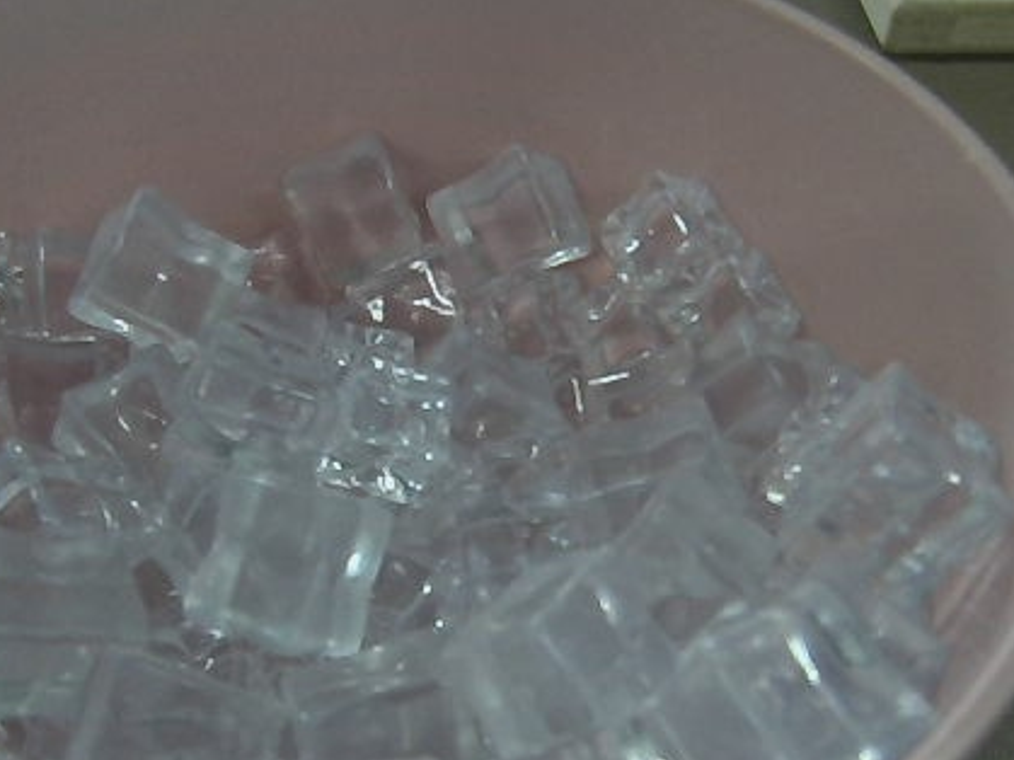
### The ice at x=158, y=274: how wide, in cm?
About 2.4 centimetres across.

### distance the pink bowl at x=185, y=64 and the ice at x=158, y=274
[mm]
About 43 millimetres.

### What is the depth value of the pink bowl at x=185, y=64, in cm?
It's 21.5 centimetres away.

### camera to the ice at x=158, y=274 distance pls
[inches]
It's roughly 8.1 inches from the lens.

